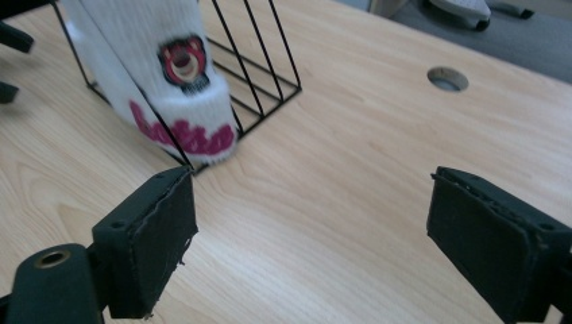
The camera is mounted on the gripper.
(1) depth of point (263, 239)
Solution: 23.2 centimetres.
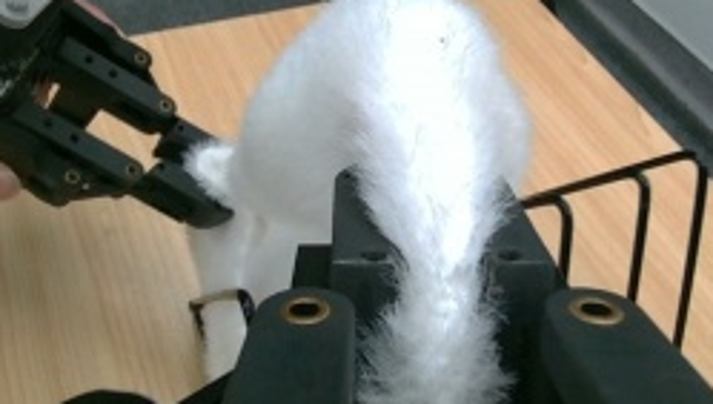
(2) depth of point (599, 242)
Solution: 40.0 centimetres.
